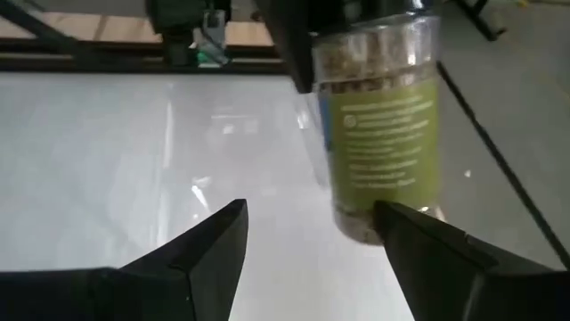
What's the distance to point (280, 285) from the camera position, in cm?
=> 36.1
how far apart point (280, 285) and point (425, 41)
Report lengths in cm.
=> 33.8
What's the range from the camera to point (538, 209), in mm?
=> 1506
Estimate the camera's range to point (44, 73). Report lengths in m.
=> 0.497
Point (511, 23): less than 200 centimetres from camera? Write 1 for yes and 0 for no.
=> 0
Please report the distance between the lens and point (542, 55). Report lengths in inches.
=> 92.9
